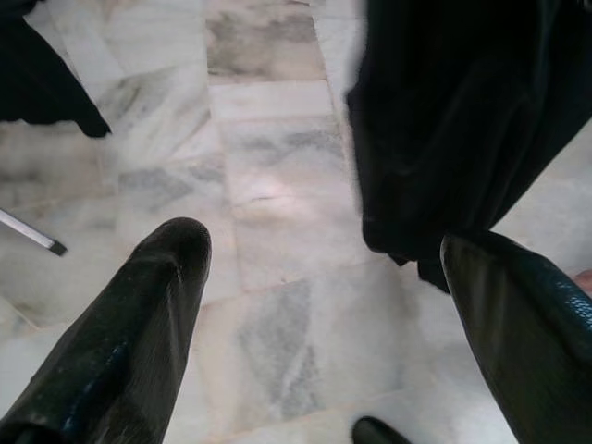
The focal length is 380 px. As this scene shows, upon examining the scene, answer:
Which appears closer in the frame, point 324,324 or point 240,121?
point 324,324

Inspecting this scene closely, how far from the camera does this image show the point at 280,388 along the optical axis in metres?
0.716

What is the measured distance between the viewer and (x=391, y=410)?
0.675 m

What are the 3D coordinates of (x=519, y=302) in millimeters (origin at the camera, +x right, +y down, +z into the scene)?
(40, 15, 68)

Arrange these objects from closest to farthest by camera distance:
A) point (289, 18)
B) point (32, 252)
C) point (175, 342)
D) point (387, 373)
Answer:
point (175, 342) < point (387, 373) < point (32, 252) < point (289, 18)

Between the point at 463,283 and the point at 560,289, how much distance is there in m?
0.024

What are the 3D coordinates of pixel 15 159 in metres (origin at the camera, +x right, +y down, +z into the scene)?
(-0.732, -0.162, 0.957)

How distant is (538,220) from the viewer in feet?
2.647

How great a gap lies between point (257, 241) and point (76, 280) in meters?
0.413

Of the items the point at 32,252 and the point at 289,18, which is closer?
the point at 32,252

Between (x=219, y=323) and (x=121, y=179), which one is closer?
(x=219, y=323)

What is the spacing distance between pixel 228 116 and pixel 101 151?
0.336m

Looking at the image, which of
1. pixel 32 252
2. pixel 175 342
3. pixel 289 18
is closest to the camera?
pixel 175 342

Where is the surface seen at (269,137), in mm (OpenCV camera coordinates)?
(-74, -209, 923)

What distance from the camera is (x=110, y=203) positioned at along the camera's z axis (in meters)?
0.887

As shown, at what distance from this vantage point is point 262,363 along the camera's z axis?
0.735 m

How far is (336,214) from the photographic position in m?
0.838

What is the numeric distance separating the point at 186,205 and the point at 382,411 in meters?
0.596

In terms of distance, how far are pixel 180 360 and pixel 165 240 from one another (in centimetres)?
2.6

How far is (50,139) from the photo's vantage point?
0.973 m

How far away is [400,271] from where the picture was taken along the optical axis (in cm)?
78.2

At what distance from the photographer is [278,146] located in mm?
911

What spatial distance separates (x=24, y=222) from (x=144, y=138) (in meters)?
0.328
